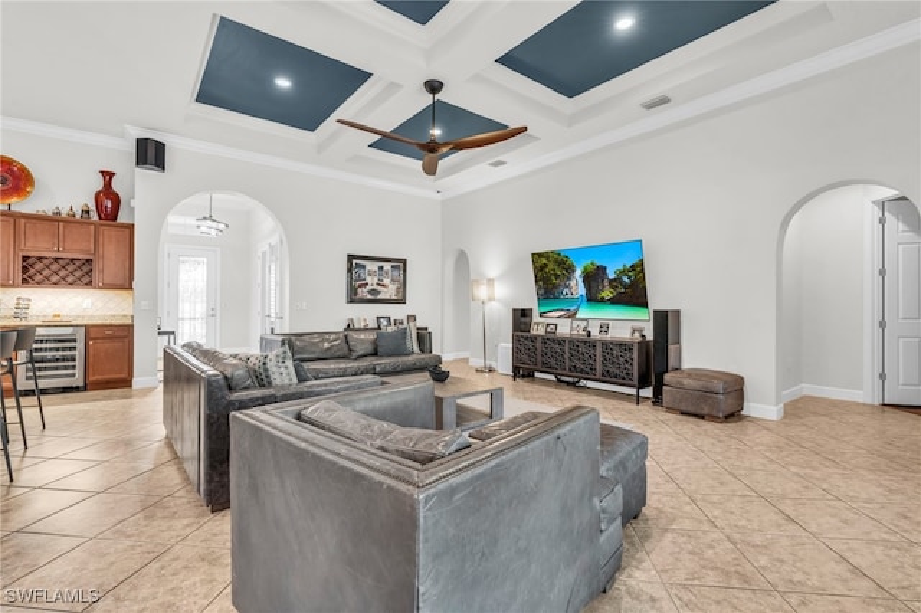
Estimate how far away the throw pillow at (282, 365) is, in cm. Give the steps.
Edges: (281, 346), (290, 384)
Actual span ≈ 26.1 cm
Span in pixels = √((290 - 281)² + (384 - 346)²) = 39 px
Focal length ≈ 440 px
Distance from the camera = focal length · actual span / span in pixels = 440 · 26.1 / 39 = 294.5 cm
